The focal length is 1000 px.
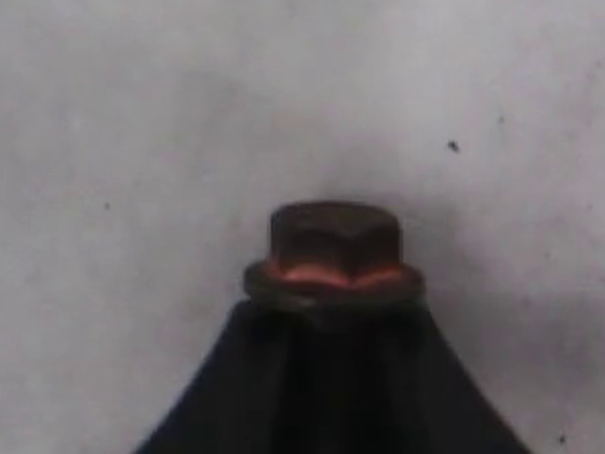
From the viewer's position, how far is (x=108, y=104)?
0.404 ft

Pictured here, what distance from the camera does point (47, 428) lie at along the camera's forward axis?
0.129 m

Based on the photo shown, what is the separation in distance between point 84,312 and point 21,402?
0.013 metres

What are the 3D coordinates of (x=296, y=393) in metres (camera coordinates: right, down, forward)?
(-0.001, 0.017, 0.108)

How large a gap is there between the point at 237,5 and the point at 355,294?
0.130 ft

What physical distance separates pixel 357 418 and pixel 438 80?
42 mm

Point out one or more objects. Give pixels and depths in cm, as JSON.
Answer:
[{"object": "bolt", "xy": [337, 247], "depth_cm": 10.6}]

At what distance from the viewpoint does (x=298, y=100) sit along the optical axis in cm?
12.3

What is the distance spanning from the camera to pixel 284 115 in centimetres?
12.3

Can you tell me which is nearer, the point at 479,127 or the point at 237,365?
the point at 237,365

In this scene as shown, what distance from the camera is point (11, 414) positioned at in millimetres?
129

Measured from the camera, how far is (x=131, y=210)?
12.5 centimetres

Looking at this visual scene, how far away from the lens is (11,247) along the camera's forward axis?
0.126 m

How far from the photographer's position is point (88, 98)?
123mm

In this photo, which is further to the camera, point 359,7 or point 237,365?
point 359,7

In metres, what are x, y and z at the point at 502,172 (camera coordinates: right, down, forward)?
(0.025, -0.007, 0.124)

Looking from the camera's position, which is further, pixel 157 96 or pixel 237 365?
pixel 157 96

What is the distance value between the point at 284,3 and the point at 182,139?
0.83 inches
